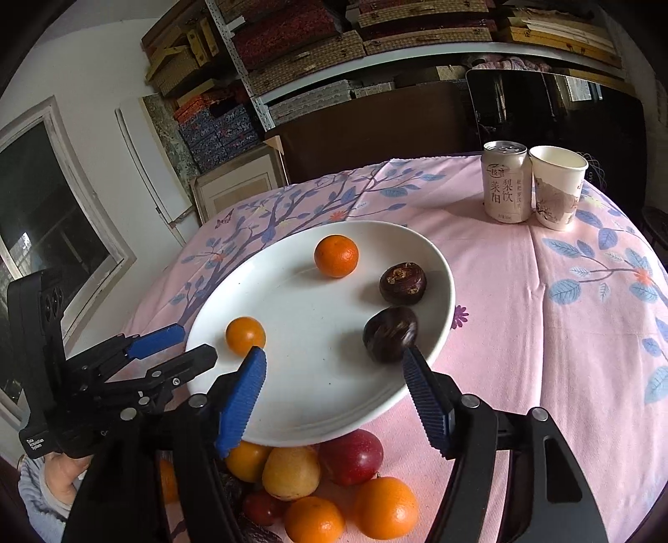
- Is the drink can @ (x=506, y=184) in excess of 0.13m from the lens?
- yes
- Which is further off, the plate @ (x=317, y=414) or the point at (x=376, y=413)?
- The plate @ (x=317, y=414) is the more distant one.
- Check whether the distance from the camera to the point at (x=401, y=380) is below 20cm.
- yes
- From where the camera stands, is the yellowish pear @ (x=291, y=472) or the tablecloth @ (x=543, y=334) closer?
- The yellowish pear sits closer.
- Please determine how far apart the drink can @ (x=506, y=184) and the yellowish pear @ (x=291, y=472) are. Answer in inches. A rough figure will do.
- Approximately 13in.
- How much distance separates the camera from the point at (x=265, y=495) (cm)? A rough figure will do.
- The depth is 12cm.
